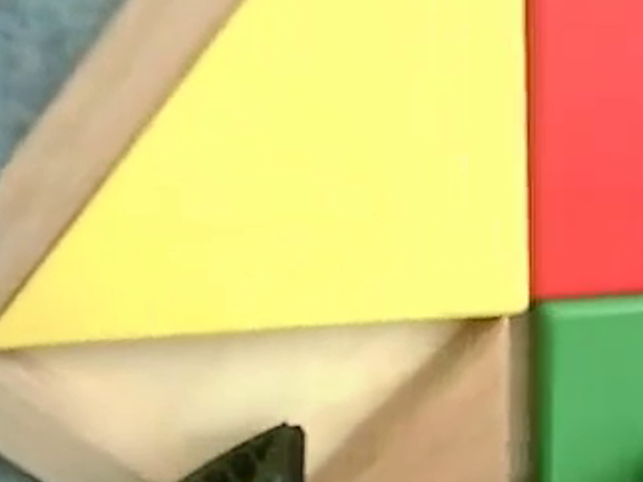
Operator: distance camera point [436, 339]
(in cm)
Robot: 11.6 cm
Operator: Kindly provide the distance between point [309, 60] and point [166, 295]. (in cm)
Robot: 3.3 cm
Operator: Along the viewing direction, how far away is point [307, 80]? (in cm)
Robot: 9.9 cm
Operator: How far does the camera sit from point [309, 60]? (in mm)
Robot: 98 mm
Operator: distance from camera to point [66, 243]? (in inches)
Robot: 4.2 in
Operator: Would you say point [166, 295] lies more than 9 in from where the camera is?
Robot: no
